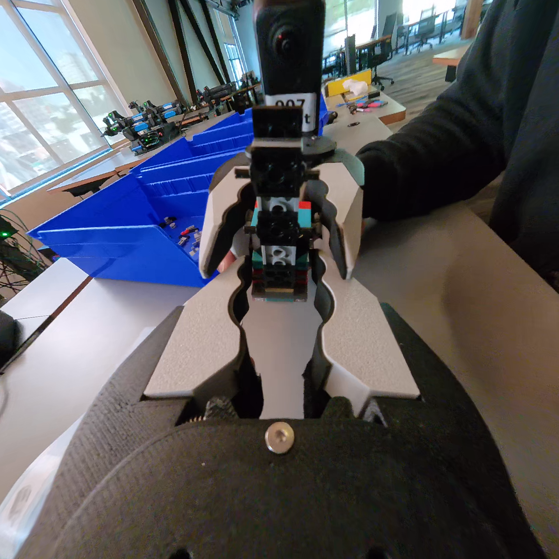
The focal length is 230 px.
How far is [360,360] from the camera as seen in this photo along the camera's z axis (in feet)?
0.233

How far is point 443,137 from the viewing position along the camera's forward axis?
0.258 metres

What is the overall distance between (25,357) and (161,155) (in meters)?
0.464

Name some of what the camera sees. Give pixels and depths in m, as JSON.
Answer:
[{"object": "dark sleeve", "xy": [438, 151], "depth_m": 0.259}, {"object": "smooth grey table", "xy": [454, 302], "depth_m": 0.203}]

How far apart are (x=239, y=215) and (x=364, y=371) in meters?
0.109

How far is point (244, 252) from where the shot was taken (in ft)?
0.549

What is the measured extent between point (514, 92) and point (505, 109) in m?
0.015

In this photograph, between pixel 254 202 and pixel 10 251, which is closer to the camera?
pixel 254 202

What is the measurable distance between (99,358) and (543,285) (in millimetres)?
436

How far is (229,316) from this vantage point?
0.286ft

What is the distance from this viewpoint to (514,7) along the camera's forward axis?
199mm

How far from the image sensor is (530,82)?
20.2 centimetres

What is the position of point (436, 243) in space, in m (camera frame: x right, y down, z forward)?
(0.173, -0.040, 0.259)

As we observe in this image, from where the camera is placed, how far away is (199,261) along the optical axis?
11.7 centimetres

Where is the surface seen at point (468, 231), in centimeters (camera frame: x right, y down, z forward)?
(20.8, -5.3, 25.8)

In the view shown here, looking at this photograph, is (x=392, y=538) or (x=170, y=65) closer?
(x=392, y=538)

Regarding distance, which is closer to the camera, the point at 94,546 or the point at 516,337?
the point at 94,546

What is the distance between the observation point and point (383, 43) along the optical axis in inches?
167.10
